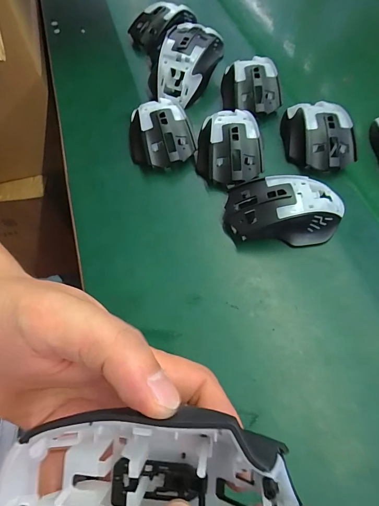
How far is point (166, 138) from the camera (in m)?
0.35
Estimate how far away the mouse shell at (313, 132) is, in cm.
36.7
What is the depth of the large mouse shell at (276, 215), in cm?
31.3
